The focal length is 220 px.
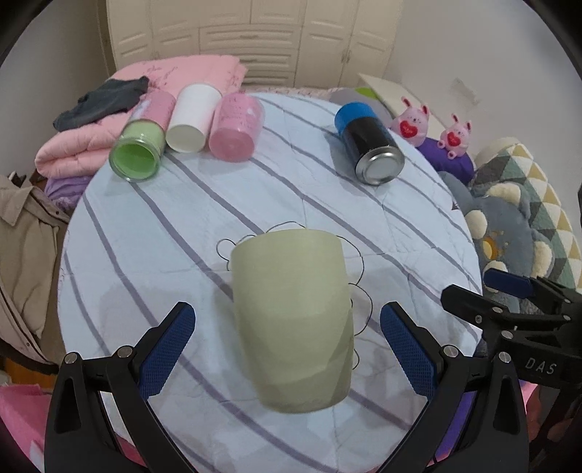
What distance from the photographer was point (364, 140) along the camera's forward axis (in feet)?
0.75

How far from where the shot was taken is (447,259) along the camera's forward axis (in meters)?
0.22

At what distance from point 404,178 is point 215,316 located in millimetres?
289

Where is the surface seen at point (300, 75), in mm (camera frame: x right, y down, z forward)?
(124, -1378, 1530)

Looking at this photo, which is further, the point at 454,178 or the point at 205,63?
the point at 205,63

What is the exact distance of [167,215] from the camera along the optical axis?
0.21m

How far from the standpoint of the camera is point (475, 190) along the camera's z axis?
24.20 inches

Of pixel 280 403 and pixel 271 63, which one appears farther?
pixel 271 63

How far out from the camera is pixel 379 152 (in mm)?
218

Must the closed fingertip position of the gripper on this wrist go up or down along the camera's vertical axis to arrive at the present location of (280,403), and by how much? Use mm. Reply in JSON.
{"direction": "down", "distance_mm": 57}

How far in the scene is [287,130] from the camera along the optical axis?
0.986ft

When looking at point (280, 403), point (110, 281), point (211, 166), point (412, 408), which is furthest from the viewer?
point (211, 166)

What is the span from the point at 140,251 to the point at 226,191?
0.365ft

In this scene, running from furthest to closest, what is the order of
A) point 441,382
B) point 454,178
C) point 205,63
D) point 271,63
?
point 271,63, point 205,63, point 454,178, point 441,382

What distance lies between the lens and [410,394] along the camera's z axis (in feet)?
0.46

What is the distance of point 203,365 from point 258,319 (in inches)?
3.08

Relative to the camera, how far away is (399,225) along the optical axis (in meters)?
0.23

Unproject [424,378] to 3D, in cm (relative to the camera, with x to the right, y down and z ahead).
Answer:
(5.2, 5.3, 6.0)

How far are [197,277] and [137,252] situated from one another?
0.236 ft

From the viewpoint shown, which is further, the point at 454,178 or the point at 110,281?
the point at 454,178

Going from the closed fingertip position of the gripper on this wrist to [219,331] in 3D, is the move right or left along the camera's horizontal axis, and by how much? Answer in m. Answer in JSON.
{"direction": "left", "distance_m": 0.052}

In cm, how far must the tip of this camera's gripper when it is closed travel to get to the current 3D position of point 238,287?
2.9

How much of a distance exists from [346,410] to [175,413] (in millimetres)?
135

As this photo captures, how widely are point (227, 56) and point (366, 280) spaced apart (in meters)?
1.48

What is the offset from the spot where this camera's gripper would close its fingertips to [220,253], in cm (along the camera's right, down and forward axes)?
(-5.8, -2.2, 6.5)

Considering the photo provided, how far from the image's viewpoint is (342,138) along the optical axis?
277mm

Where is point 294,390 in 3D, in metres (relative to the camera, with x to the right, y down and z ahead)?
(0.005, 0.082, 0.101)
